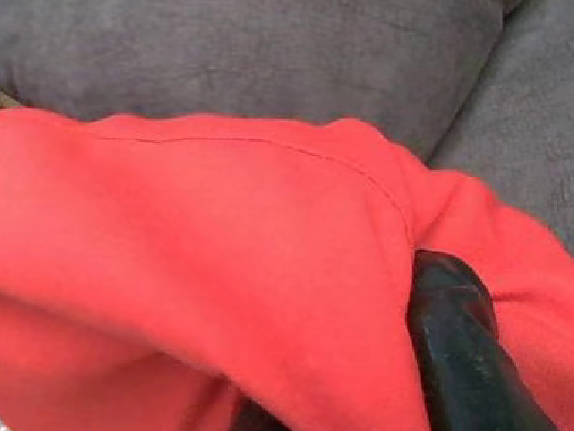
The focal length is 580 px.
Operator: Is the red cloth at (173, 318) more than 4.4 cm from where the picture was taken?
Robot: Yes.
Operator: Would you say the spot at (136, 257) or the spot at (13, 322) is farther from the camera? Tell me briefly.
Robot: Looks like the spot at (13, 322).
Operator: How far is it from the red cloth at (173, 318) over to the spot at (136, 257)? Tell me briefly.
Robot: approx 0.9 cm
Operator: Could you estimate how far the spot at (16, 124) is from the camera? Answer in a sentence.
Robot: The spot at (16, 124) sits about 8.3 cm away.
Operator: Which sits closer to the camera, the spot at (407, 54) or the spot at (98, 356), in this frame? Tell me briefly.
Robot: Should be the spot at (98, 356).
Operator: Let me know the depth of the spot at (547, 306). Tell me briefly.
Robot: Around 9.9 cm.
Operator: Tell me the distance from the viewpoint to the spot at (338, 21). Tell me briefly.
Robot: Roughly 20.4 cm from the viewpoint.
